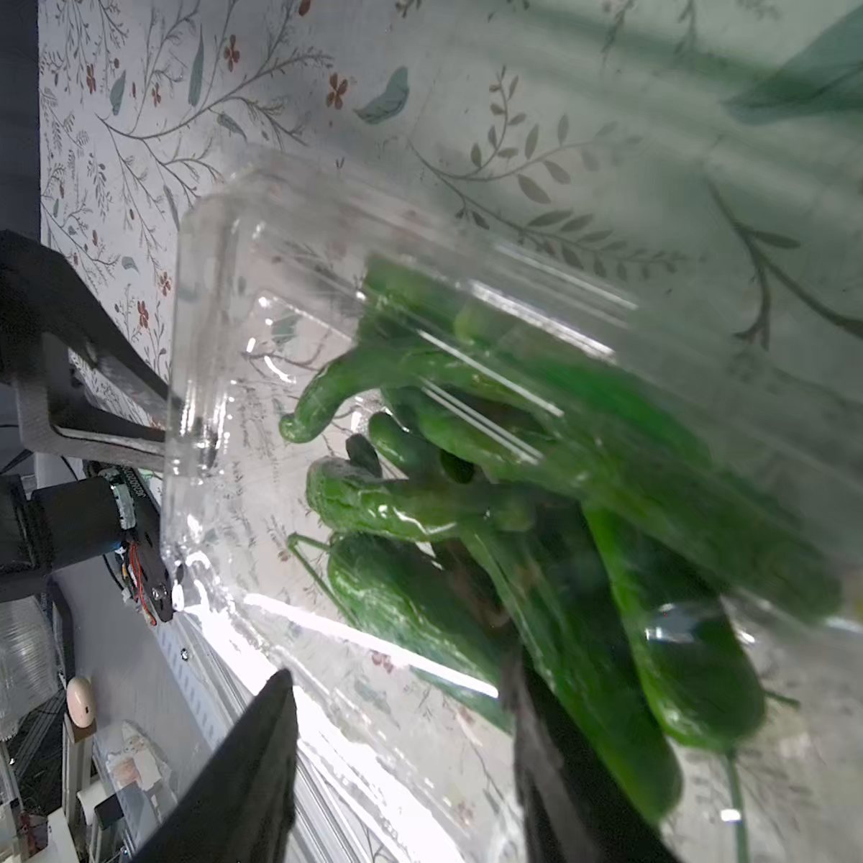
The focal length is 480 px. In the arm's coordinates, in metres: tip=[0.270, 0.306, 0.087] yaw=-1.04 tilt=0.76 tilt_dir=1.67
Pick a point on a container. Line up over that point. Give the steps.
Container: pixel (798, 717)
Spot straight below the gripper: (576, 561)
Error right in the image ~ 0.057 m
Error up in the image ~ -0.021 m
Image right, in the arm's axes = (cos(yaw), sin(yaw)) = (cos(-1.04), sin(-1.04)) = (0.506, -0.862)
Image up, in the arm's axes = (-sin(yaw), cos(yaw)) = (0.862, 0.506)
Move = error right * image right + error up * image up = 0.057 * (0.506, -0.862) + (-0.021) * (0.862, 0.506) = (0.011, -0.060) m
New position = tip + move = (0.270, 0.306) + (0.011, -0.060) = (0.281, 0.246) m
Length of the move = sqrt(0.011**2 + (-0.060)**2) = 0.061 m
Lined up already (within 0.02 m)? 0.061 >= 0.02, so no
